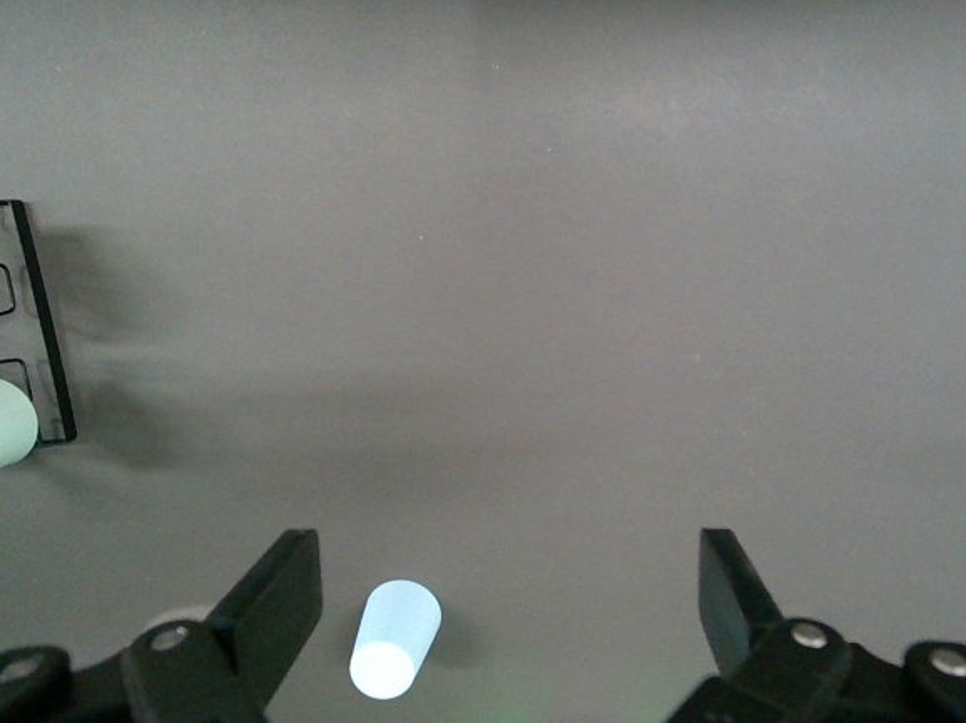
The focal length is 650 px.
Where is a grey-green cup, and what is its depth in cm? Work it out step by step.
Position in the image: (12, 424)
Endpoints: (20, 389), (20, 461)
Size in the image = 461 - 389 = 72 px
Physical size ~ 6.0 cm
Distance from the camera = focal length * physical size / size in the image = 650 * 6.0 / 72 = 54.2 cm
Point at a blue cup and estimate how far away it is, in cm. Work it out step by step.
Position in the image: (396, 640)
Endpoints: (359, 628), (428, 652)
Size in the image = sqrt((428 - 359)**2 + (652 - 628)**2) = 73 px
Physical size ~ 6.7 cm
Distance from the camera = focal length * physical size / size in the image = 650 * 6.7 / 73 = 59.7 cm
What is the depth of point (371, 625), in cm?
59.0
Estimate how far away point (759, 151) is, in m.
0.553
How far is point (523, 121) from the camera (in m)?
0.550
